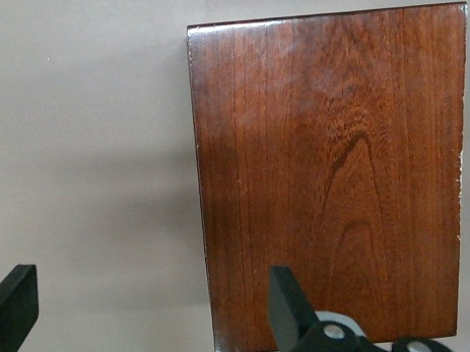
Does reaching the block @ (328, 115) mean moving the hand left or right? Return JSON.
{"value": "right"}
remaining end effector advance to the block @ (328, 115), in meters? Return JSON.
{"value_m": 0.212}
